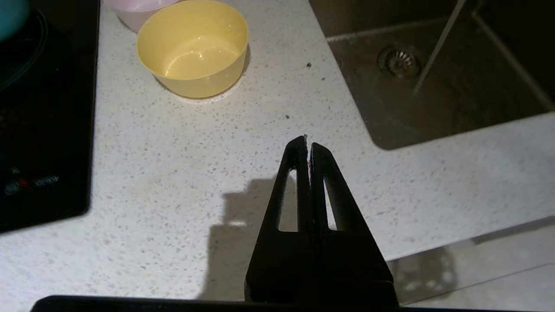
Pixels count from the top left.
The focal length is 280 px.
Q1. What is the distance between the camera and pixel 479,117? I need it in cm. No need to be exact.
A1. 58

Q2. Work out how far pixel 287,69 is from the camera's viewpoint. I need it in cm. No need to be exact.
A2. 34

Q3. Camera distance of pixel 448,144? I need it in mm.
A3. 297

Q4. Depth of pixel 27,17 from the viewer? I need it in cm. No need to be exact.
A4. 34

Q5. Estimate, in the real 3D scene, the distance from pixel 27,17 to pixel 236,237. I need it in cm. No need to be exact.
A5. 37

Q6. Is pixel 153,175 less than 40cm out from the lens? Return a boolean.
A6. true

